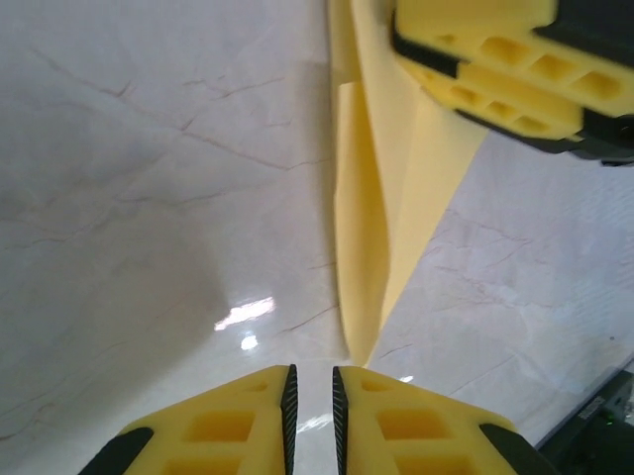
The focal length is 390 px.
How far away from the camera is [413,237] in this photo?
14.7 centimetres

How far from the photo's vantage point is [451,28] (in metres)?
0.094

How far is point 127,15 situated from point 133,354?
76 mm

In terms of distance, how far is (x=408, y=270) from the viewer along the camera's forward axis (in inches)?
5.88

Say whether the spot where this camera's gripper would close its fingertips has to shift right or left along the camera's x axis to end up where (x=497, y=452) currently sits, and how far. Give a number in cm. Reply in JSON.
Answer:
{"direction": "right", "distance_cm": 2.6}

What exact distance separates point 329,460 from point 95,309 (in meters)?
0.105

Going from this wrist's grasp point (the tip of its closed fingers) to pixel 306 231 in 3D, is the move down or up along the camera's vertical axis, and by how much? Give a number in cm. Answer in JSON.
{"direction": "up", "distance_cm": 3.8}

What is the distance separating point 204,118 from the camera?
0.304 ft

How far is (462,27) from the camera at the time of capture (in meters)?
0.092

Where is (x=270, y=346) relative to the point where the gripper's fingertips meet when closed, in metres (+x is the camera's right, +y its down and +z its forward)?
(-0.013, -0.002, 0.026)

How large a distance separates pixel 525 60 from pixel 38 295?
123mm

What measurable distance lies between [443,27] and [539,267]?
177 millimetres

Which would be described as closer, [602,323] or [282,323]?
[282,323]

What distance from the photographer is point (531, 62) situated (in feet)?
0.305

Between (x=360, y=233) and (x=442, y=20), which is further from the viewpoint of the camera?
(x=360, y=233)

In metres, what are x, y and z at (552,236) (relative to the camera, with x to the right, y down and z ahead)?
(0.141, -0.002, 0.226)

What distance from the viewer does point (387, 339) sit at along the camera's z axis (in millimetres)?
153

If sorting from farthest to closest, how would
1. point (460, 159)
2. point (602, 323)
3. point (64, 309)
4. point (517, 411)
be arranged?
point (602, 323) > point (517, 411) > point (460, 159) > point (64, 309)

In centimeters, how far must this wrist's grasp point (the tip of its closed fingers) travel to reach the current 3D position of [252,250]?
3.9

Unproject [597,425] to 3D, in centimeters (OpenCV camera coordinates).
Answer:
(24.0, 15.6, 32.2)

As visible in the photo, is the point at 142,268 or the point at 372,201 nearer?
the point at 142,268

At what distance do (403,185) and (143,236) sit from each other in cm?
8.8

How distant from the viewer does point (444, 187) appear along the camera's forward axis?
5.98 inches

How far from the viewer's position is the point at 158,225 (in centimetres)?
9.1

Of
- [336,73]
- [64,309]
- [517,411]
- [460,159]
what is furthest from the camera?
[517,411]

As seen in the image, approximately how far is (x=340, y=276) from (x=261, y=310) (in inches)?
1.14

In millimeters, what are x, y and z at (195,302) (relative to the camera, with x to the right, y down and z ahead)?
(-30, 17, 101)
